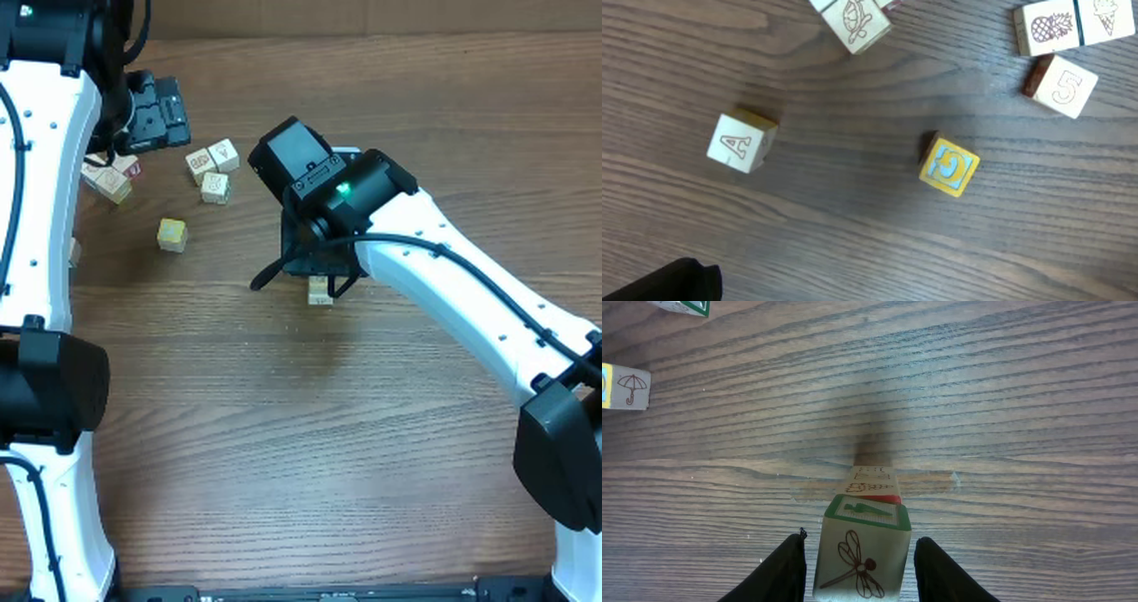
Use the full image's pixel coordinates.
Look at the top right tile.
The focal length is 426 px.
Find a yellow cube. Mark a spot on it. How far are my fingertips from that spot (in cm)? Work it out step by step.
Where the fingertips would meet: at (910, 285), depth ~ 9.5 cm
Yellow cube: at (948, 163), depth ~ 26.5 cm
Ahead = object depth - fingertip depth = 26.5 - 9.5 = 17.0 cm
Right of the fingertips ~ 2.2 cm
Down from the fingertips ~ -1.6 cm
Total distance = sqrt(ahead**2 + right**2 + down**2) = sqrt(17.0**2 + 2.2**2 + (-1.6)**2) = 17.2 cm
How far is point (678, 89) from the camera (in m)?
0.29
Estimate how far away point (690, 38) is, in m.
0.29
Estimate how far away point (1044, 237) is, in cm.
30.4
